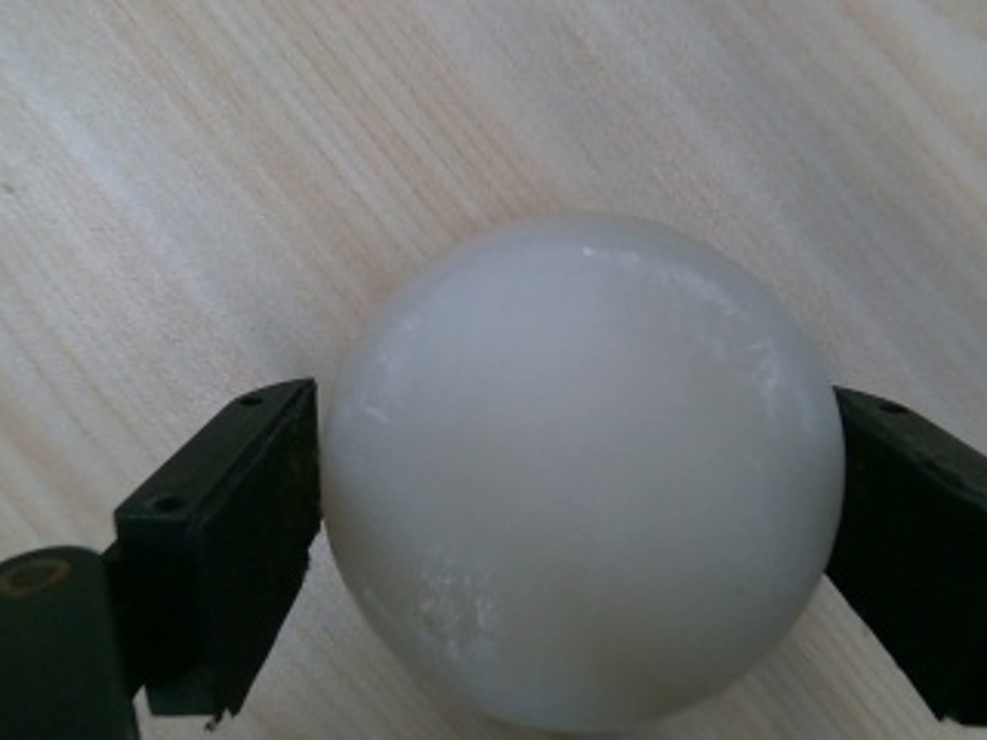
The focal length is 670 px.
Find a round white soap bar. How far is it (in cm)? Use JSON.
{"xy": [581, 451], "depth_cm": 7.8}
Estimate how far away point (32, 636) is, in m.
0.054
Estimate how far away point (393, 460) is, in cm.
7.9
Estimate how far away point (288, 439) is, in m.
0.082
